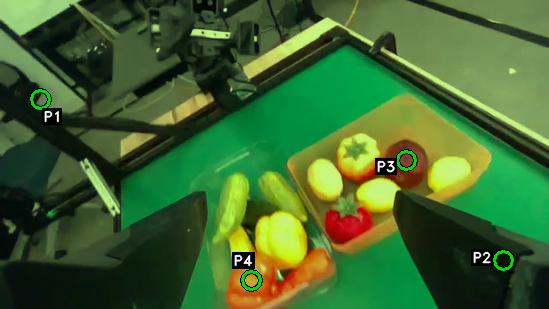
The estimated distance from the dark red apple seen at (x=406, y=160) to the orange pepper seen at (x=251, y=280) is 280 mm.
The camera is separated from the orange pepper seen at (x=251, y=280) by 350 mm.
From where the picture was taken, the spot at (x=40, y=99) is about 2813 mm away.
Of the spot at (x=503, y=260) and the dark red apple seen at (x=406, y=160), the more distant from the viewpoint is the dark red apple seen at (x=406, y=160).
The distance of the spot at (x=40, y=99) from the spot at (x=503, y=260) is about 3764 mm.
